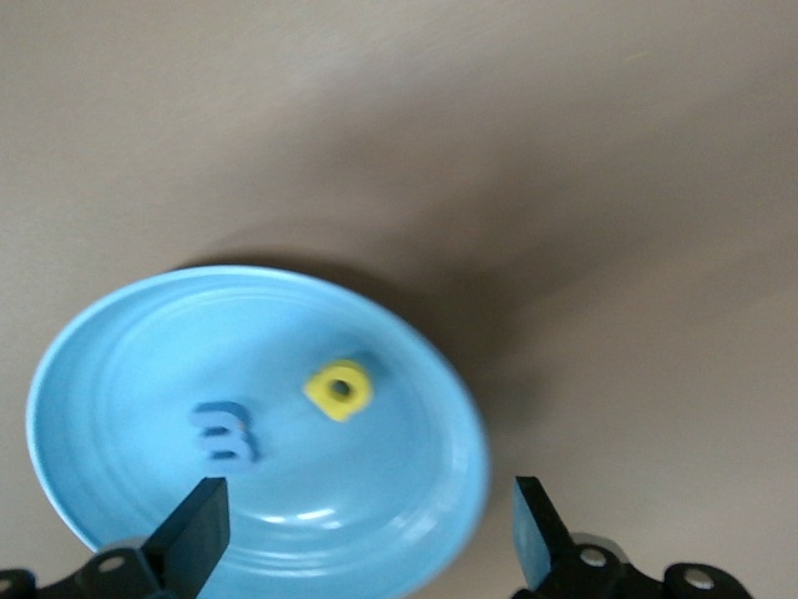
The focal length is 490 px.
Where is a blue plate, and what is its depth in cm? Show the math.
Pixel: (114, 362)
Endpoints: (26, 432), (483, 432)
Apparent span = 483 - 26 = 457 px
Actual span ~ 19.2 cm
Distance from the camera = focal length * actual span / apparent span = 490 * 19.2 / 457 = 20.6 cm
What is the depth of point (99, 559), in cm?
10.3
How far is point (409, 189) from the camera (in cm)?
18.7
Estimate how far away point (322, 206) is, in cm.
19.0
